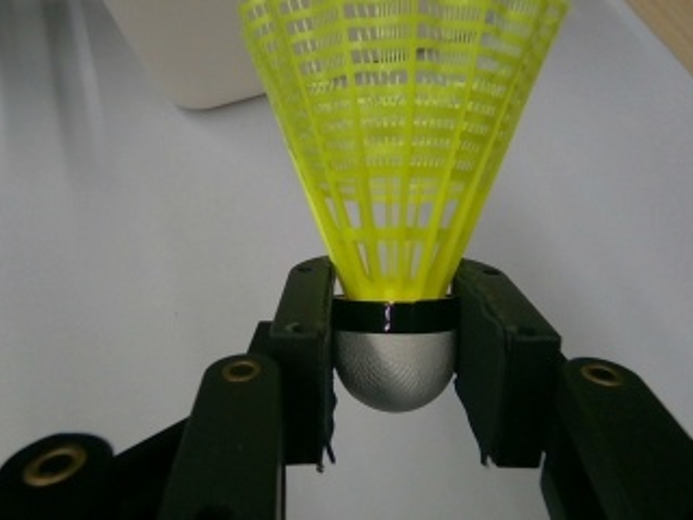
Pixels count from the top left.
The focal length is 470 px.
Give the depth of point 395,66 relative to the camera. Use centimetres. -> 6.5cm
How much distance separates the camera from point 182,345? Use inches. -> 10.0in
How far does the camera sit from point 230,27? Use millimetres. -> 256mm
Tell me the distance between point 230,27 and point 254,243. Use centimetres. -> 12.0cm
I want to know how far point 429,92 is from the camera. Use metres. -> 0.067m
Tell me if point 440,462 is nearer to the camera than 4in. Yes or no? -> no
